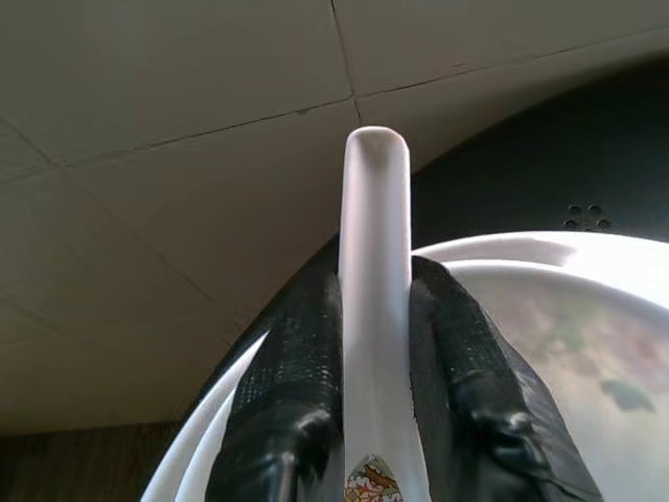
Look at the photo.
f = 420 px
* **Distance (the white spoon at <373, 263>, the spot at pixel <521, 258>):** 6.9 cm.
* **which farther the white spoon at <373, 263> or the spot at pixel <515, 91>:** The spot at pixel <515, 91>.
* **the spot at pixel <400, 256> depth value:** 9.9 cm.
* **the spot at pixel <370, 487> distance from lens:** 9.3 cm.
